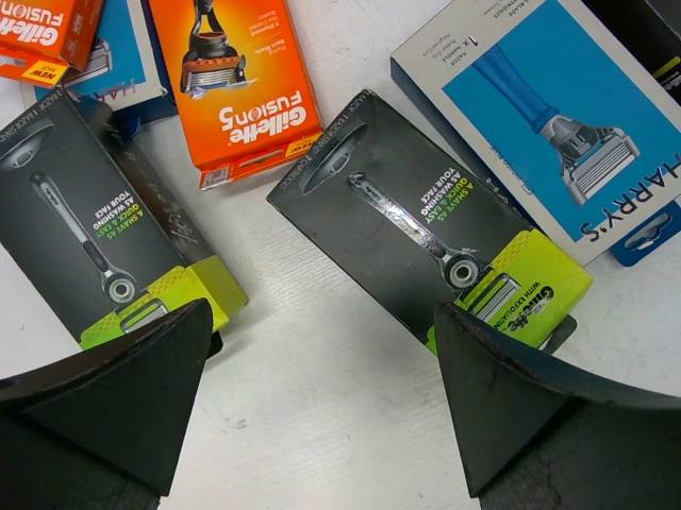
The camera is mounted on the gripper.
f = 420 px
Sliding a ruler held flat across the picture from its bottom edge upward, which of the orange pack at (245, 95) or the black-and-lime pack at (421, 234) does the ruler reach first?
the black-and-lime pack
If a horizontal line swept down the image from its top edge, which would it touch first, the black-and-lime pack at (421, 234) or the orange pack at (245, 95)?
the orange pack
